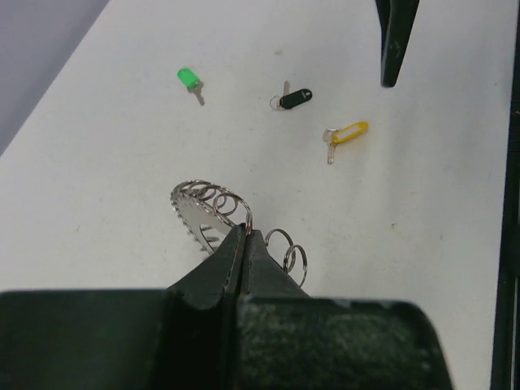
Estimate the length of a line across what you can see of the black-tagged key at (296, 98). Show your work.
True size ≈ 4.9 cm
Opposite edges: (280, 105), (311, 92)
Size in pixels = √((311 − 280)² + (105 − 92)²) = 34 px
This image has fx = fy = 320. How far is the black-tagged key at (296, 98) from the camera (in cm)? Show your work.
Distance = focal length × true size / size in pixels = 320 × 4.9 / 34 = 46.1 cm
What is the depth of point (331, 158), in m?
0.405
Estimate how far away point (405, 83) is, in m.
0.432
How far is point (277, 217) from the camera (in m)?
0.387
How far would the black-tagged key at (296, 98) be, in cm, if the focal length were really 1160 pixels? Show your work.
Distance = focal length × true size / size in pixels = 1160 × 4.9 / 34 = 167.2 cm
